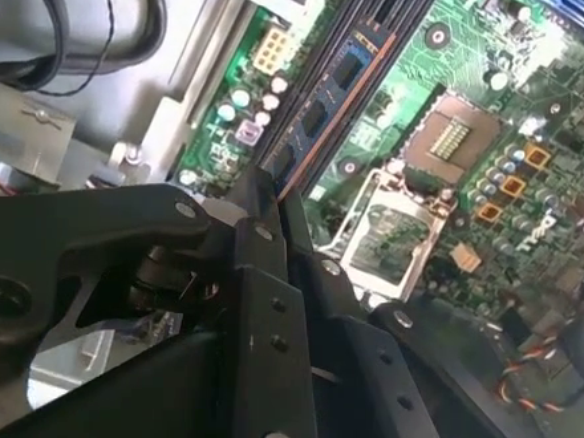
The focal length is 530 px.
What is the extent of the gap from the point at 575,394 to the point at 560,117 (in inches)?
5.79

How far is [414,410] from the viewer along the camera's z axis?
8.1 centimetres

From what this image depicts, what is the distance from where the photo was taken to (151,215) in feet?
0.322

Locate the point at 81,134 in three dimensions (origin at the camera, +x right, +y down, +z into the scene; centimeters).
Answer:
(-11.1, -4.5, 26.8)

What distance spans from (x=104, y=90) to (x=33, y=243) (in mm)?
201

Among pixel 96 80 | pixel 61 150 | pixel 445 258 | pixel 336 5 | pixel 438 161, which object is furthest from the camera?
pixel 445 258

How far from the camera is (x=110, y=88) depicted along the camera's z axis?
258 millimetres

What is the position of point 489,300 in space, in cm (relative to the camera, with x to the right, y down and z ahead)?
(12.2, 5.1, 33.7)

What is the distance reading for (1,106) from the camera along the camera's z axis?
0.200m

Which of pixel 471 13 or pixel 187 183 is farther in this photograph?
pixel 187 183

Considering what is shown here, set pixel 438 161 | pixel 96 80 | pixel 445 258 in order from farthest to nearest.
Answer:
pixel 445 258 > pixel 438 161 > pixel 96 80

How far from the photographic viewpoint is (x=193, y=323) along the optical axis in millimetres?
107

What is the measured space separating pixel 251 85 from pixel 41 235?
182mm

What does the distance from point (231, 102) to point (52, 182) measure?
90 millimetres

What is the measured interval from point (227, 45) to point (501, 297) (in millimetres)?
223

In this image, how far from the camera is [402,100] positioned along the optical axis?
26.3cm

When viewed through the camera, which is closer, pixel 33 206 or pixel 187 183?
pixel 33 206

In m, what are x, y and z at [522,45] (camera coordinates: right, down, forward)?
(0.108, -0.082, 0.255)

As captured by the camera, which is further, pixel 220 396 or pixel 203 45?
pixel 203 45

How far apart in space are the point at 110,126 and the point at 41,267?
0.211 meters

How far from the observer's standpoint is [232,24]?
244 mm

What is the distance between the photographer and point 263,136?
258 millimetres

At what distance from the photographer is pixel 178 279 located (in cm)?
10.7
